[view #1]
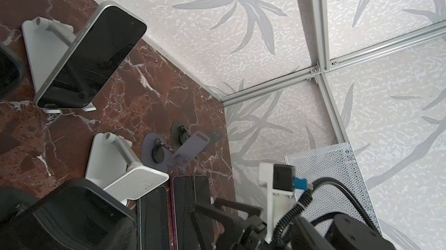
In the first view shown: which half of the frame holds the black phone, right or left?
left
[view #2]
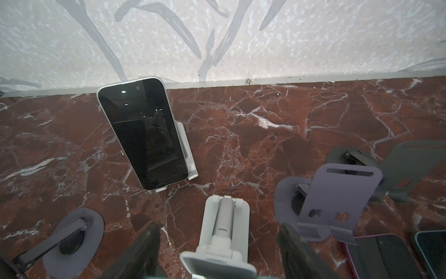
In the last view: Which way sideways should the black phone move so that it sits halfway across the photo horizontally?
right
